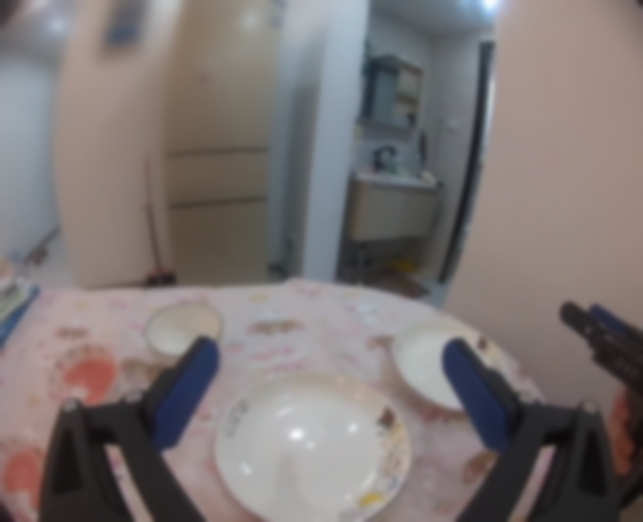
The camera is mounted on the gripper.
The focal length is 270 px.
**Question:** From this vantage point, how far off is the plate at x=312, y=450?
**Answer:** 24.6 centimeters.

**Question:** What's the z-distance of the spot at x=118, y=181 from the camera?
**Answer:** 125.9 centimeters.

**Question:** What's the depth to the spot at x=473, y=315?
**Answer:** 61.4 centimeters.

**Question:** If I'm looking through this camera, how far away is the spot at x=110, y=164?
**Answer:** 119.2 centimeters.

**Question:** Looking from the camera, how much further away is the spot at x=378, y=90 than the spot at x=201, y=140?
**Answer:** 69.8 centimeters.

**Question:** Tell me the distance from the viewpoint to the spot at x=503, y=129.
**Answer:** 45.8 centimeters.

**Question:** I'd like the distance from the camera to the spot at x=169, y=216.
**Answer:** 112.0 centimeters.

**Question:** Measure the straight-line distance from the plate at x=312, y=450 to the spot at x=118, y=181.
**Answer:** 176.2 centimeters.

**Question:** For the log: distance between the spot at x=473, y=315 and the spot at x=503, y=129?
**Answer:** 47.6 centimeters.

